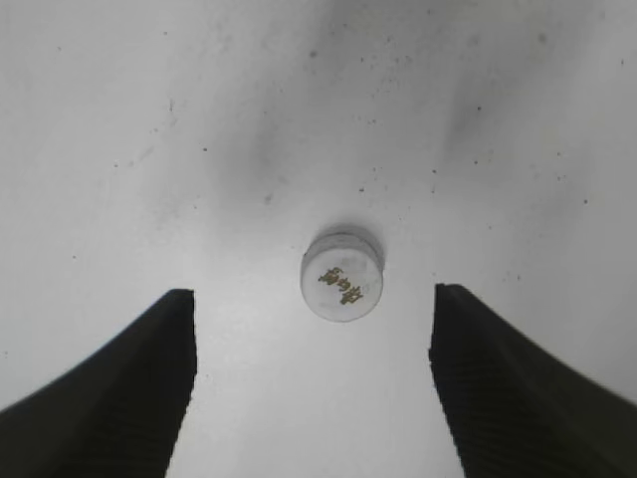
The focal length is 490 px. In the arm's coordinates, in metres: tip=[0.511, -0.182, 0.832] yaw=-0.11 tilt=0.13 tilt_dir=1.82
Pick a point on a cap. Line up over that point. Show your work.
Cap: at (341, 277)
Going straight down, the gripper lands at: (319, 261)
Gap right in the picture: about 0.008 m
Gap up in the picture: about -0.005 m
Picture right, in the arm's axes = (cos(yaw), sin(yaw)) = (cos(-0.11), sin(-0.11)) = (0.994, -0.110)
Picture up, in the arm's axes = (-sin(yaw), cos(yaw)) = (0.110, 0.994)
Move = gap right * picture right + gap up * picture up = 0.008 * (0.994, -0.110) + (-0.005) * (0.110, 0.994) = (0.007, -0.006) m
Goal = tip + move = (0.511, -0.182) + (0.007, -0.006) = (0.518, -0.188) m
Distance to move = sqrt(0.007^2 + (-0.006)^2) = 0.009 m
Lined up before moving (within 0.02 m)? 0.009 < 0.02, so yes
